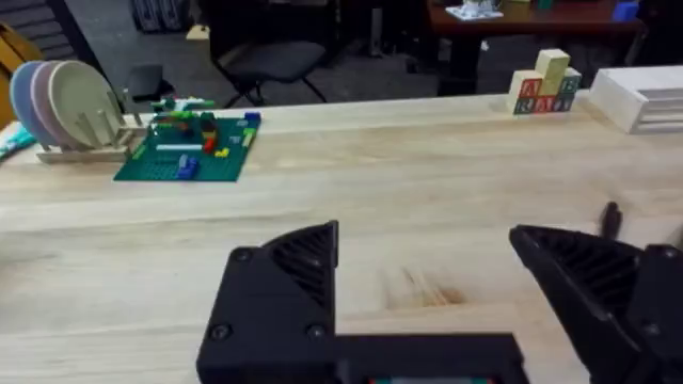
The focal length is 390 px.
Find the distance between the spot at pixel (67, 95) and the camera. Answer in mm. That's 469 mm.
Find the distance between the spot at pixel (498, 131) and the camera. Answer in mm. That's 565 mm.
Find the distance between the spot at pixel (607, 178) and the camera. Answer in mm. That's 477 mm.
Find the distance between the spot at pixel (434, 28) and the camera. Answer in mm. That's 1354 mm.
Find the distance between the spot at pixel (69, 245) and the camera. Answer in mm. That's 401 mm.
